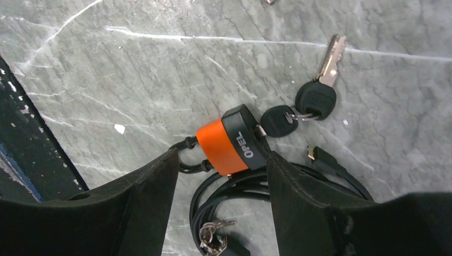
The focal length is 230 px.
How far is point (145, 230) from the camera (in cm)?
9.1
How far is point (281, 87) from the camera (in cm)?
16.2
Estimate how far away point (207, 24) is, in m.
0.154
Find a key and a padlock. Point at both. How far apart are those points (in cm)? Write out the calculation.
Key: at (317, 96), depth: about 15.0 cm
Padlock: at (226, 146), depth: about 16.4 cm
Gap across the image: about 6.9 cm
Depth gap = 16.4 - 15.0 = 1.4 cm
Distance = sqrt(gap across the image^2 + depth gap^2) = sqrt(6.9^2 + 1.4^2) = 7.0 cm
